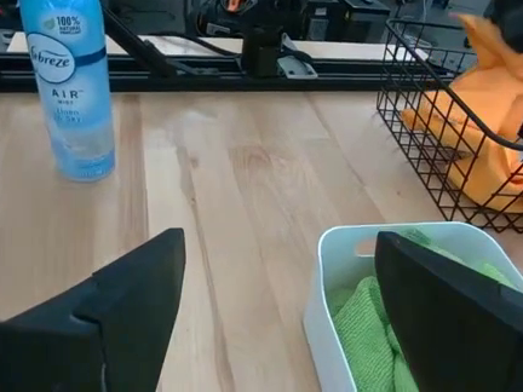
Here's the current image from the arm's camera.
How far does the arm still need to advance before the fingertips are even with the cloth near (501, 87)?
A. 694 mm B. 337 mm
B. 337 mm
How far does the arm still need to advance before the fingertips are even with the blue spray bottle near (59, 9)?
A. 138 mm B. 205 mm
B. 205 mm
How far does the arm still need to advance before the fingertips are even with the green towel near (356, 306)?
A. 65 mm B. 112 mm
B. 112 mm
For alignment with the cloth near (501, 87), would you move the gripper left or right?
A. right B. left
A. right
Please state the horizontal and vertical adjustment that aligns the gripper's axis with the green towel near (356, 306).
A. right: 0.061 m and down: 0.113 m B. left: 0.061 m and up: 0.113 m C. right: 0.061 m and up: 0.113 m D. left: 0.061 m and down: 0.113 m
A. right: 0.061 m and down: 0.113 m
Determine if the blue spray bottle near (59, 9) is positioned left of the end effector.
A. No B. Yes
B. Yes
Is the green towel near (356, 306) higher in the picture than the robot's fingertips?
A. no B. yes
A. no
